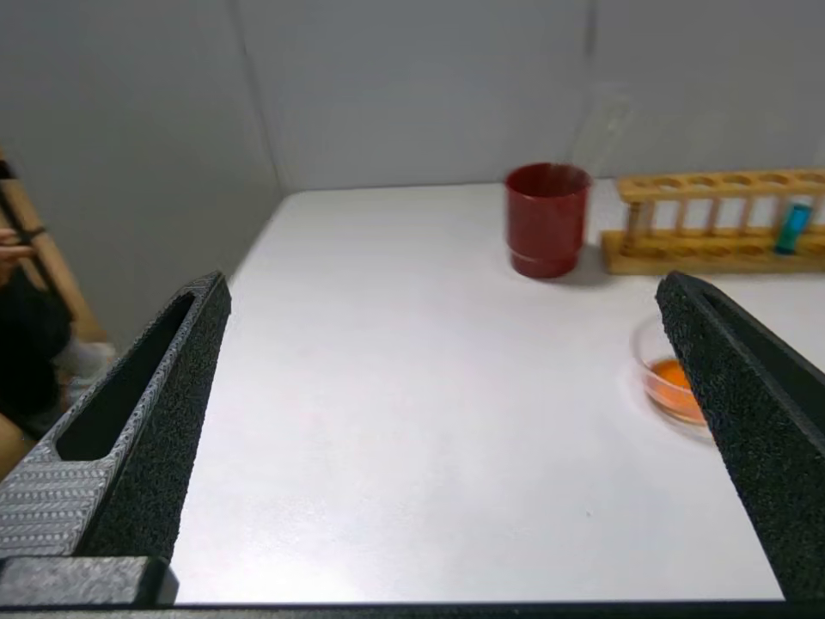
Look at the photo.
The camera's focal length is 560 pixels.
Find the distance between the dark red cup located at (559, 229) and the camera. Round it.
50 cm
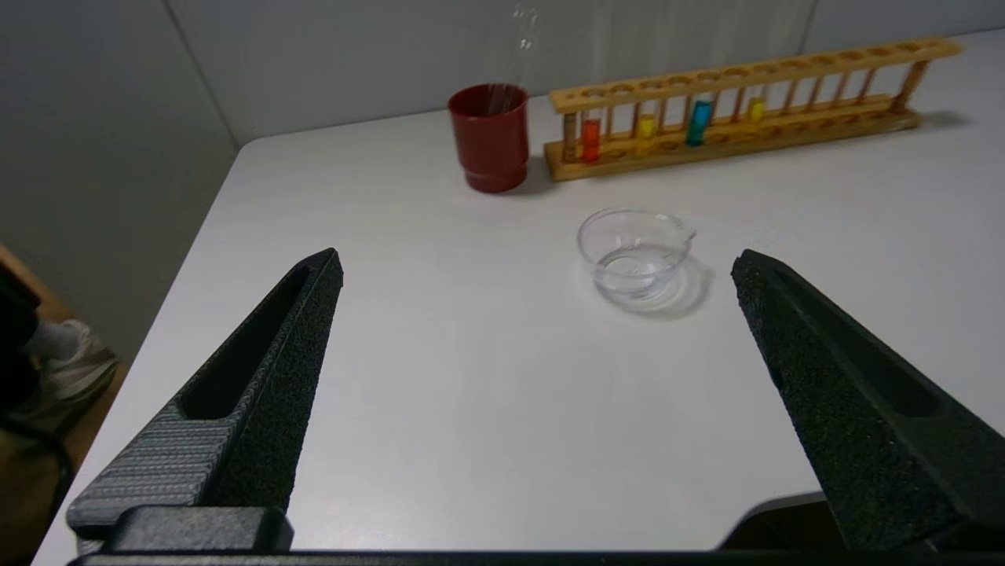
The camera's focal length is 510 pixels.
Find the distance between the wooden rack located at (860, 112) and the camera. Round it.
55 cm
